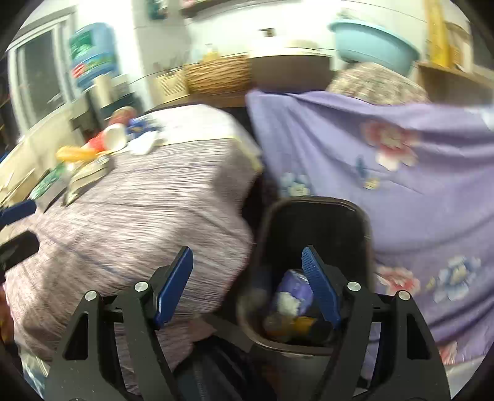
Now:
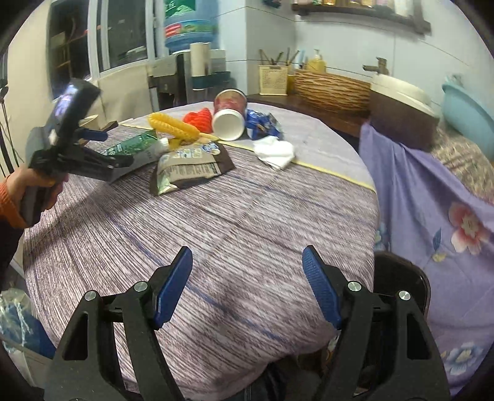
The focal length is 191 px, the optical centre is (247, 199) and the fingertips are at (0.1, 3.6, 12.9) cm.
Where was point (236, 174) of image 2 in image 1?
[115, 171]
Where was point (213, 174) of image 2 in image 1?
[99, 177]
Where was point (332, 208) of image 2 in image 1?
[178, 165]
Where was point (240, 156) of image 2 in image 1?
[123, 157]
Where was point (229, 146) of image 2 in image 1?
[118, 154]
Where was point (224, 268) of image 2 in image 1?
[91, 232]
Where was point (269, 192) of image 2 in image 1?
[132, 173]
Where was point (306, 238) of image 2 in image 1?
[147, 194]
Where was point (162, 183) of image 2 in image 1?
[68, 196]
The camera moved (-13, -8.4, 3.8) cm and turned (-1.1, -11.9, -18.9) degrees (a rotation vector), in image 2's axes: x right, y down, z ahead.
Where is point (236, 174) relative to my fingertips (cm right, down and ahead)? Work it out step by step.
Match in image 1: (115, 171)
Lens distortion: too large to triangulate
Estimated depth ≈ 28.2 cm
Right of the camera = (x − centre x) × depth / focal length = (236 − 247) × 28.2 / 191 = -1.6 cm
Down from the camera = (y − centre y) × depth / focal length = (174 − 199) × 28.2 / 191 = -3.7 cm
Offset = (right, down, depth) − fingertips = (-1.6, -3.7, 28.2) − (0.1, 3.6, 12.9) = (-1.7, -7.3, 15.3) cm
Between the fingers? no
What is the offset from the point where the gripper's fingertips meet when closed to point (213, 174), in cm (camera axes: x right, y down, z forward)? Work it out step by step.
Match in image 1: (99, 177)
Lens distortion: too large to triangulate
Estimated depth ≈ 27.7 cm
Right of the camera ≈ -5.0 cm
Down from the camera ≈ -3.8 cm
Offset = (right, down, depth) − fingertips = (-5.0, -3.8, 27.7) − (0.1, 3.6, 12.9) = (-5.1, -7.4, 14.8) cm
Between the fingers? no
